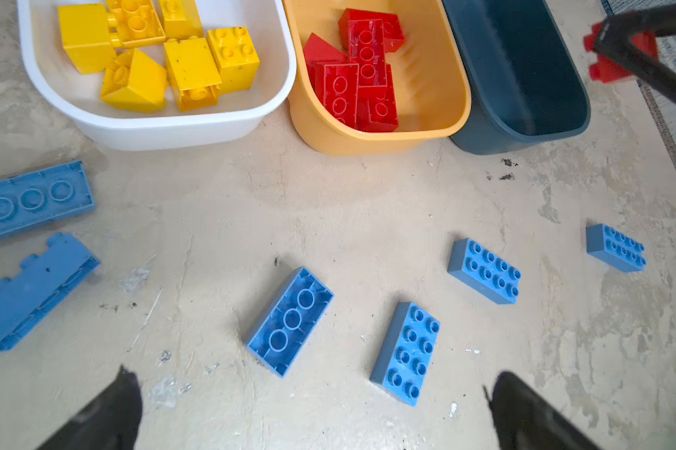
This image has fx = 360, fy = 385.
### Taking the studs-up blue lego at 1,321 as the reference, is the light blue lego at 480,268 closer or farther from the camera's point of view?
Farther

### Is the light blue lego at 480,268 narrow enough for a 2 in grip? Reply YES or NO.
YES

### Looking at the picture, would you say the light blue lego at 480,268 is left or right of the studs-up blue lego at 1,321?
Right

